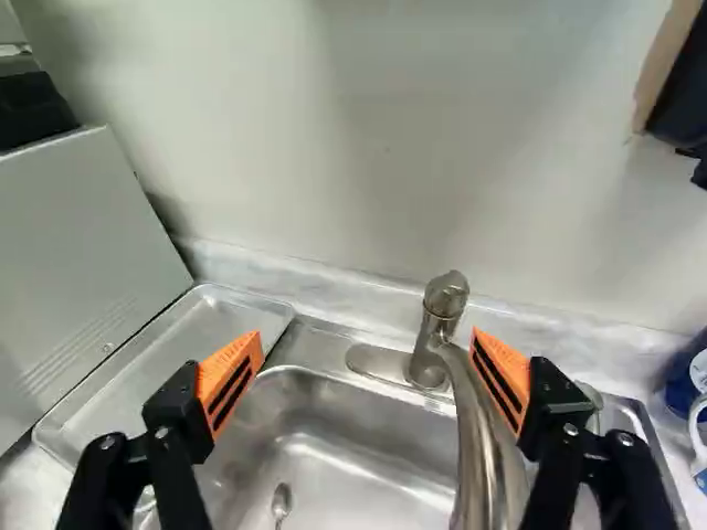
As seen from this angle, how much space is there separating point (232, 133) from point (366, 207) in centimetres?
21.4

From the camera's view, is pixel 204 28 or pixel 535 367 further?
pixel 204 28

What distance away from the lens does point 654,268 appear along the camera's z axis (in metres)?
0.305

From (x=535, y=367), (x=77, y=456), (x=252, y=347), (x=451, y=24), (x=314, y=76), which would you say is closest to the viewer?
(x=535, y=367)

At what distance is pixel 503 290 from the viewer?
0.392m

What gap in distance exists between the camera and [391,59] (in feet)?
0.860

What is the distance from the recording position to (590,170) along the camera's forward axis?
0.881 ft

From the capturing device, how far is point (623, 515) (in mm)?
80

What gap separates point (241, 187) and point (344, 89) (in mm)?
226

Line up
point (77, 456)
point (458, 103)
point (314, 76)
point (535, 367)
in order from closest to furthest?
point (535, 367)
point (458, 103)
point (314, 76)
point (77, 456)

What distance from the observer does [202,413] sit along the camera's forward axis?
0.379ft

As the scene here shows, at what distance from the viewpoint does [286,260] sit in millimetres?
482

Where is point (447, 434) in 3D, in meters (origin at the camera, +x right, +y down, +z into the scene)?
(0.124, 0.231, 0.378)

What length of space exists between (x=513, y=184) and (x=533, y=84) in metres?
0.096

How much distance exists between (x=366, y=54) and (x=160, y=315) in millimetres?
518

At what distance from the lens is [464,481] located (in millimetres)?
158

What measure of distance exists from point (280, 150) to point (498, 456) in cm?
40.0

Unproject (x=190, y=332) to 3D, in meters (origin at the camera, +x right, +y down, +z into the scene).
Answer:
(-0.315, 0.105, 0.478)

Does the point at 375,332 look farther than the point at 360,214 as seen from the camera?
Yes

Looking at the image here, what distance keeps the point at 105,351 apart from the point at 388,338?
17.58 inches

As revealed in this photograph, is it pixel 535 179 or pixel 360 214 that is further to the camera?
pixel 360 214

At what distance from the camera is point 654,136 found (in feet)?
0.756

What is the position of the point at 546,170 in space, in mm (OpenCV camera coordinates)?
(199, -114, 281)
